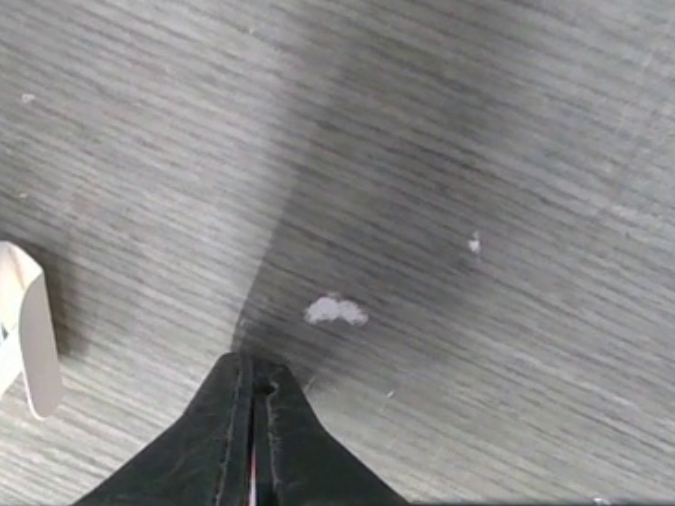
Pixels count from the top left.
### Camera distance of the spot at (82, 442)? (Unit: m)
0.169

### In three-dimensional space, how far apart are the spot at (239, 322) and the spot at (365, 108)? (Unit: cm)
4.7

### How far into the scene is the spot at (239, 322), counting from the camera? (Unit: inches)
5.7

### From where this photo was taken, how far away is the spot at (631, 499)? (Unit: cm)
14.7

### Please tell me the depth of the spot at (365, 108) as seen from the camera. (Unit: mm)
122

